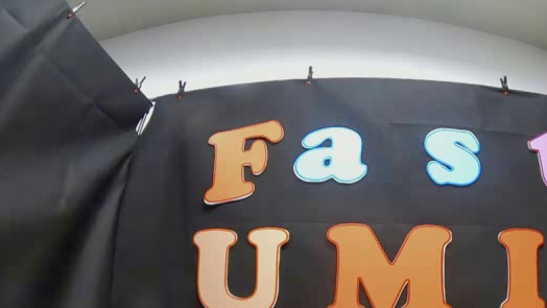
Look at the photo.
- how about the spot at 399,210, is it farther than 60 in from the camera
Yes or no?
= No
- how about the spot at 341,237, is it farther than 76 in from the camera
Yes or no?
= No
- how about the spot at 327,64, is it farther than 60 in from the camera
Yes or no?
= Yes
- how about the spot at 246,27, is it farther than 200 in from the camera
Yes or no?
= No
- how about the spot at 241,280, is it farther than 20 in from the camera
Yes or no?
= Yes
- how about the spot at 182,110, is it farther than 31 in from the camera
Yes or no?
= Yes
